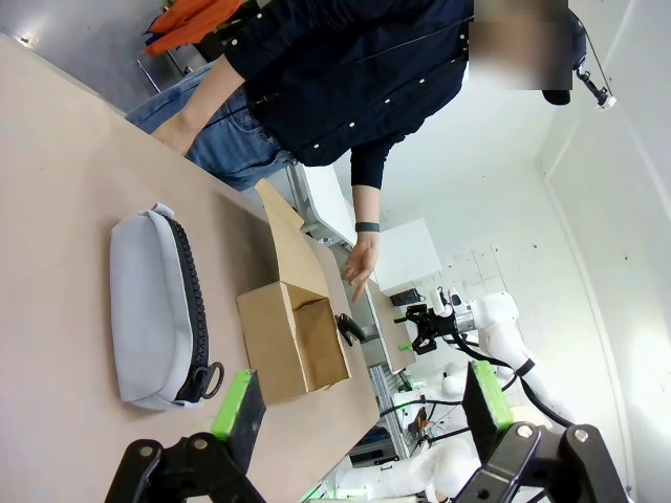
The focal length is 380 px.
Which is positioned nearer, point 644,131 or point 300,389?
point 300,389

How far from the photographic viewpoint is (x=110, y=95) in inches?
58.98

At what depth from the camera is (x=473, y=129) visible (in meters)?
2.628

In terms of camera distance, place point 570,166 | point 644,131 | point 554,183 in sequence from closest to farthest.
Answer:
point 644,131 → point 570,166 → point 554,183

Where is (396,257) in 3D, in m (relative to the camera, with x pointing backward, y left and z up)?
(-2.402, -0.386, 0.001)

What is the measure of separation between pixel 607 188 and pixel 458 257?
1.489 metres

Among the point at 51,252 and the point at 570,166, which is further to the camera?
the point at 570,166

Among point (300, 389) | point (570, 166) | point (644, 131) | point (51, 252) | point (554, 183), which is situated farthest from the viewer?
point (554, 183)

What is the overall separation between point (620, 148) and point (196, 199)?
2.518 meters

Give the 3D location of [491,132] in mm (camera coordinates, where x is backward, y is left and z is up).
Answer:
(-2695, -1209, 975)

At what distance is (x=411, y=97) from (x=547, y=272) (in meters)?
3.024

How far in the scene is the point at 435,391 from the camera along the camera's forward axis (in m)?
2.027

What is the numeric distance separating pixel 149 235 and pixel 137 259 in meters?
0.029

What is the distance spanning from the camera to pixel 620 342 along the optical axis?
2.588m

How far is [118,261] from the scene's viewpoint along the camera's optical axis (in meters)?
0.356

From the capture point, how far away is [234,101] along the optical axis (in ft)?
2.260

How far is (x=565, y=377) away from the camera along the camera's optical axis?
2.910m

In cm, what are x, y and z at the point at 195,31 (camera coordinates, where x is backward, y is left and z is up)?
(-168.3, 74.9, 120.2)

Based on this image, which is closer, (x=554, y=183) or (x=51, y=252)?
(x=51, y=252)

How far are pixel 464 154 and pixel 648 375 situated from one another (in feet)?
7.891

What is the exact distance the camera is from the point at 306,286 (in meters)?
0.689

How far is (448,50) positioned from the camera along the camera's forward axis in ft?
2.060

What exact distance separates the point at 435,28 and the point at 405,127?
0.275 m
